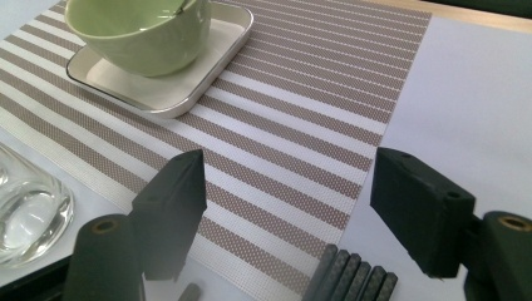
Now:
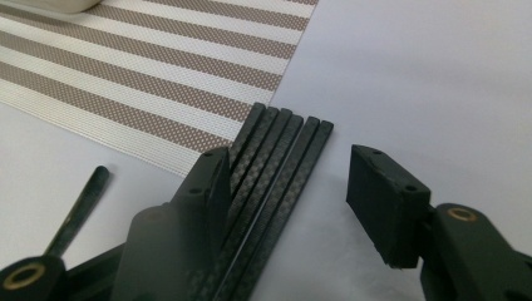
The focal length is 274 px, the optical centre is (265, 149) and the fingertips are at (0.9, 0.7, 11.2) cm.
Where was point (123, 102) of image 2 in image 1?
[210, 217]
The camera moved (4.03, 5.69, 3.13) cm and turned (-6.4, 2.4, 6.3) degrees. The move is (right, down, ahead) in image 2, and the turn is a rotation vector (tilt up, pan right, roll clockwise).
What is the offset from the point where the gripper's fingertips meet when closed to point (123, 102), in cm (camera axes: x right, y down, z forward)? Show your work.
Match in image 1: (210, 217)
Lens distortion: small
Corrected for the turn = (210, 217) rotated by (6.4, -2.4, -6.3) degrees = (205, 192)
Shift in y = 192 - 102 = 90 px
Pixels from centre = 192 - 149 = 43 px
Depth = (focal length * move down - pixels from centre * move ahead) / shift = (274 * 5.69 - 43 * 3.13) / 90 = (1559.06 - 134.59) / 90 = 1424.47 / 90 = 15.8 cm
Right of the camera = (x - centre x) * depth / focal length = (123 - 265) * 15.8 / 274 = -8.2 cm
Down from the camera = (y - centre y) * depth / focal length = (102 - 149) * 15.8 / 274 = -2.7 cm
From the fingertips = (right, down, depth) - fingertips = (-8.2, -2.7, 15.8) - (0.9, 0.7, 11.2) = (-9.1, -3.4, 4.6) cm
Between the fingers? no
